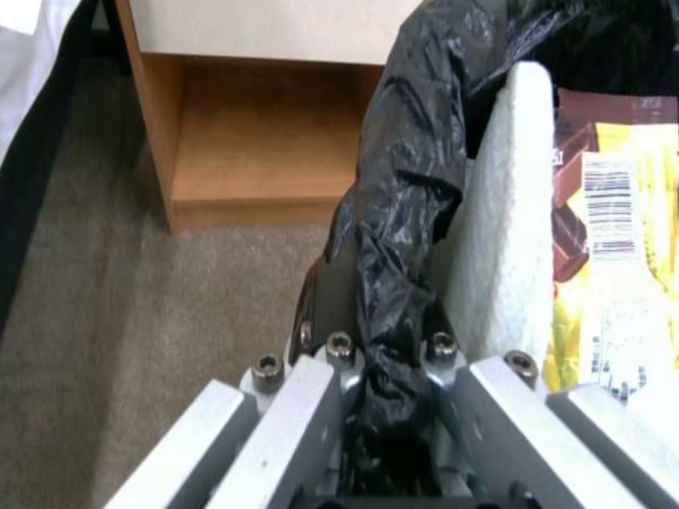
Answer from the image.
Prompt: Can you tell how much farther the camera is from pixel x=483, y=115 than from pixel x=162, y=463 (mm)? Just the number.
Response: 64

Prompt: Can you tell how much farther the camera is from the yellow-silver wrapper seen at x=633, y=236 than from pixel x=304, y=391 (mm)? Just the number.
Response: 69

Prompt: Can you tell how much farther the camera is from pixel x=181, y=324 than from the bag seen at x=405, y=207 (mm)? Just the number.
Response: 470

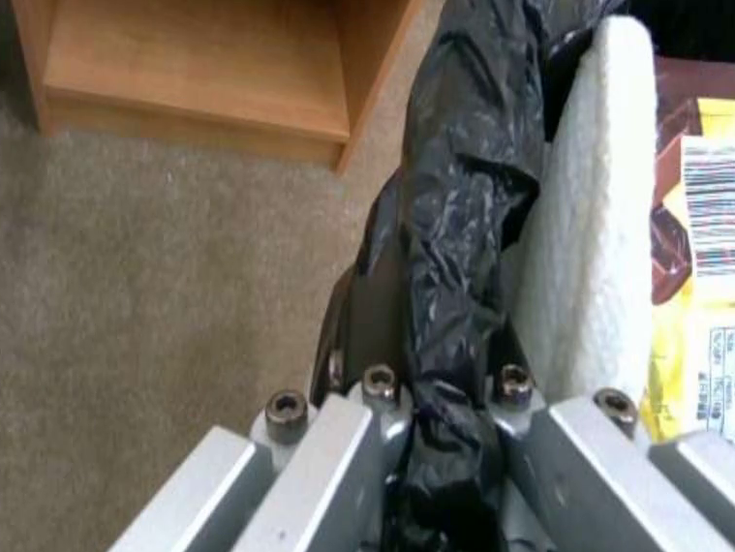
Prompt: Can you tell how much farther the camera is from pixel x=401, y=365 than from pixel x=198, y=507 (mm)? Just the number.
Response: 31

